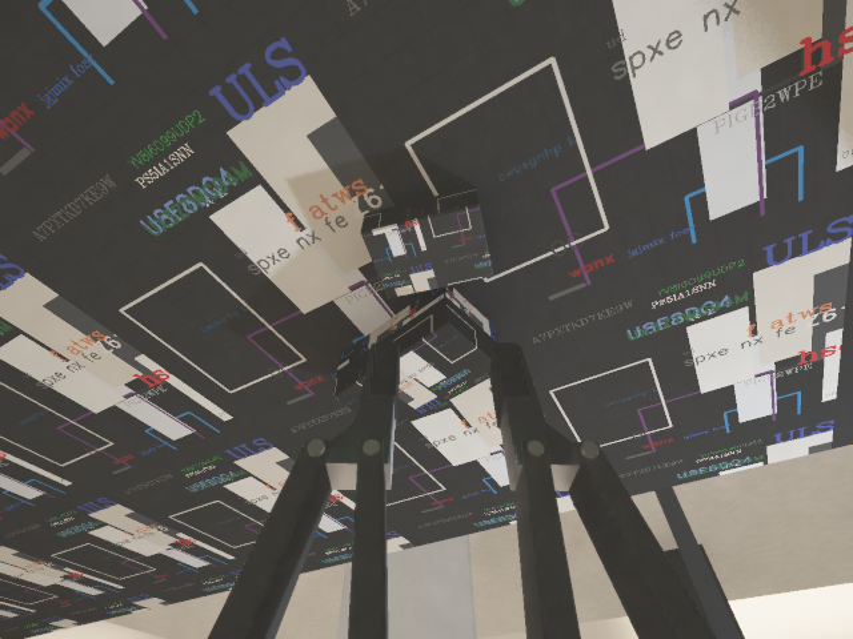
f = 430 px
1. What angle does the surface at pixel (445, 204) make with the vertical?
0 degrees.
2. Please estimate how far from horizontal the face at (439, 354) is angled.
0 degrees.
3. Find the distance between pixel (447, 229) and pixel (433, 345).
2.5 in.
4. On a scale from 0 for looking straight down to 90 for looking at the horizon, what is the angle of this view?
41 degrees.
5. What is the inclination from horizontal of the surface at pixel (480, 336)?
90 degrees.
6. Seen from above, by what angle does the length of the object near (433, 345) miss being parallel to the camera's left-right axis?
42 degrees.
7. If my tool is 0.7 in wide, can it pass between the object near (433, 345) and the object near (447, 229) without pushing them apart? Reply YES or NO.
NO.
